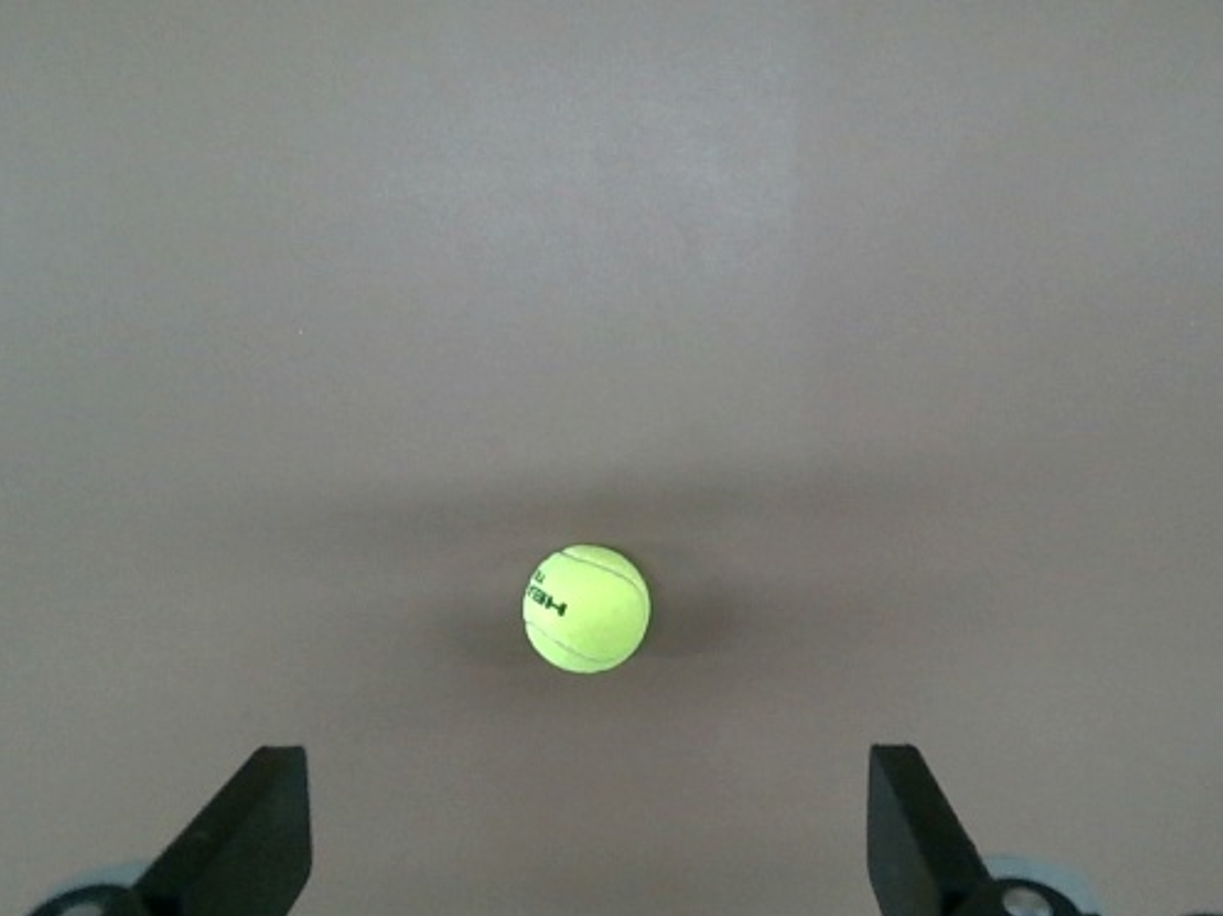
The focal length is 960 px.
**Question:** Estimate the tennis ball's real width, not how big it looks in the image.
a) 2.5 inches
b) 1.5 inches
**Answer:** a

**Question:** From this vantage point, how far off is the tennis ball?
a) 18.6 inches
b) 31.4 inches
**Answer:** a

